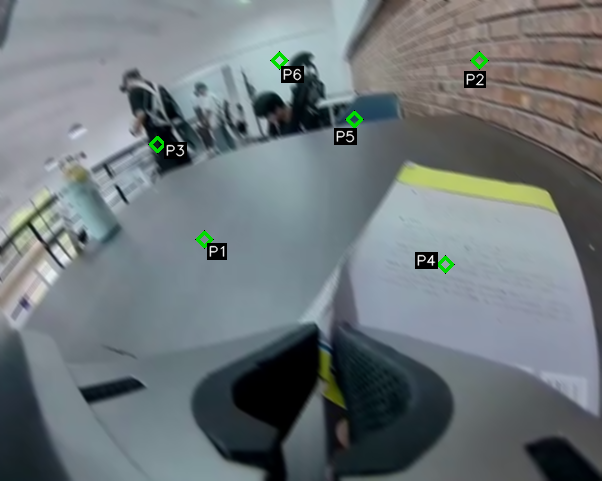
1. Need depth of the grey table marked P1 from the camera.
25.4 cm
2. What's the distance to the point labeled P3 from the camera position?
168.3 cm
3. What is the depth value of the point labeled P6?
324.2 cm
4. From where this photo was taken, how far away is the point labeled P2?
31.4 cm
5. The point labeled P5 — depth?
96.3 cm
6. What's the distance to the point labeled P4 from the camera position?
12.3 cm
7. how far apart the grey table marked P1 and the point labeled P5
104.2 cm
